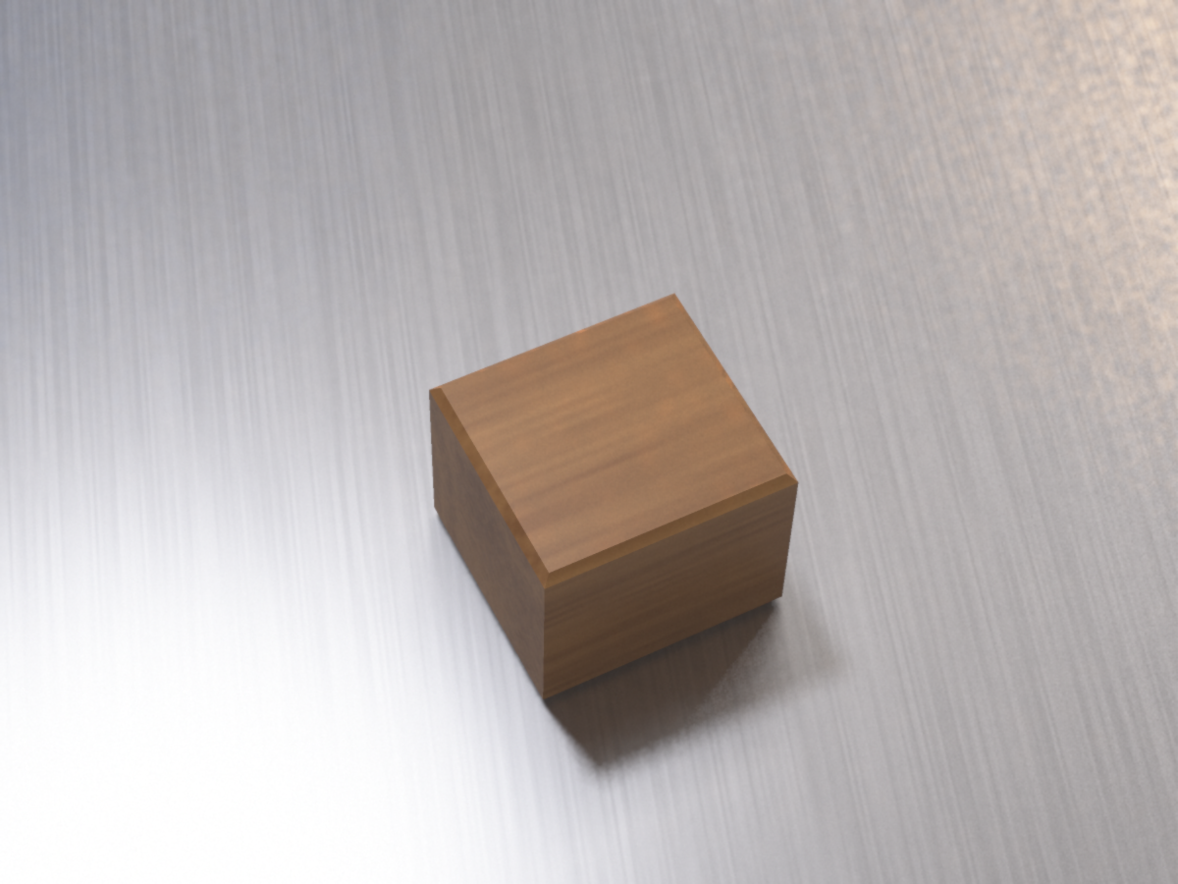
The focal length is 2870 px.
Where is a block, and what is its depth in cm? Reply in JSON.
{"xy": [611, 493], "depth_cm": 40.6}
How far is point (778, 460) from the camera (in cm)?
41.0
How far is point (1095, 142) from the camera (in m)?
0.49
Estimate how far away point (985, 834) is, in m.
0.41
